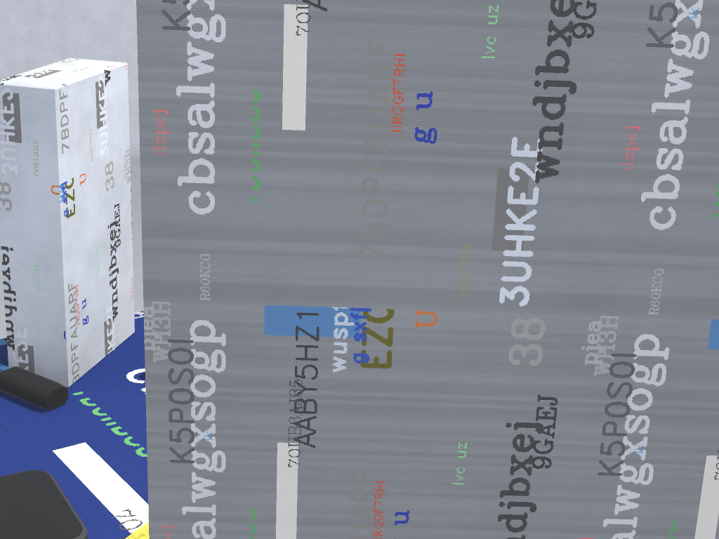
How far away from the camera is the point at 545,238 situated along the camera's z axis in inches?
11.26

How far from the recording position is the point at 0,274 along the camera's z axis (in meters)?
2.95

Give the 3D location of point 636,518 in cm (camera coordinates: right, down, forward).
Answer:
(7.1, 6.4, 31.1)

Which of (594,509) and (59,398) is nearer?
(594,509)

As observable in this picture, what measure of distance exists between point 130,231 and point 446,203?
495 mm

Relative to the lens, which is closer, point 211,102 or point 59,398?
point 211,102

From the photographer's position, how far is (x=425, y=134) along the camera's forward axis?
0.911ft

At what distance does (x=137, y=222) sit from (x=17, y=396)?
2.76 metres

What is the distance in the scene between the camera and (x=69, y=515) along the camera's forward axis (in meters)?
0.55

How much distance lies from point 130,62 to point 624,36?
12.639ft

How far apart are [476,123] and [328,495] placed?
0.334 feet

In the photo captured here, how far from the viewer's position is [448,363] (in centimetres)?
29.6

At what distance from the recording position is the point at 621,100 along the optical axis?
27.5 centimetres

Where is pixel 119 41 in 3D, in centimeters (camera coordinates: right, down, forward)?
(-78.6, -74.7, 396.3)

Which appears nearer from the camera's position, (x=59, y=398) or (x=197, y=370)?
(x=197, y=370)

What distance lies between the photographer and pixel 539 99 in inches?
10.83

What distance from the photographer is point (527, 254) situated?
11.31 inches
